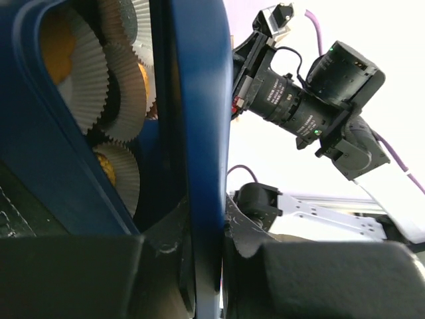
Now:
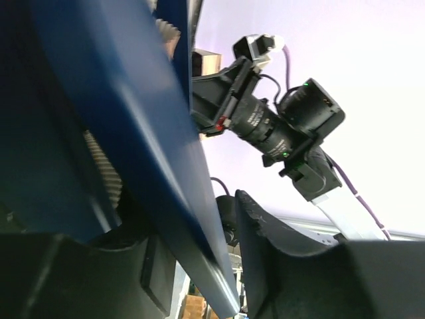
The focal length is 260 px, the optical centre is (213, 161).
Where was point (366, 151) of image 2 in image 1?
[415, 116]
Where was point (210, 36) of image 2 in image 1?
hidden
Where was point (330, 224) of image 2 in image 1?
[379, 201]
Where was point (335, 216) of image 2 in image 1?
[372, 197]
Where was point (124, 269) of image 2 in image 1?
on the gripper
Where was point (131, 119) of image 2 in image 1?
moved
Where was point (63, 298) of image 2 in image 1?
on the gripper
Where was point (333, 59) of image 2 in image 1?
[362, 17]
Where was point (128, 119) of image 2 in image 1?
moved
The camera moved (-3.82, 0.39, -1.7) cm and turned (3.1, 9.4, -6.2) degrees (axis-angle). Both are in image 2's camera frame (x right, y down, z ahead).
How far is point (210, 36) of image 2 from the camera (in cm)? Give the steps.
Same point in image 1: hidden, so can't triangulate
Depth by eye ≈ 60.0 cm
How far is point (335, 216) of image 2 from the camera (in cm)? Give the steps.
Same point in image 1: (372, 197)
Lens distortion: small
Without the rotation = (372, 197) rotated by (-3.1, -9.4, 6.2) degrees = (315, 222)
Shift in x = 315 - 335 = -20 px
Pixels from centre = 315 - 213 = 102 px
Depth = (focal length * move right - pixels from centre * move ahead) / shift = (260 * (-3.82) - 102 * (-1.7)) / (-20) = (-993.2 - (-173.4)) / (-20) = -819.8 / (-20) = 41.0 cm
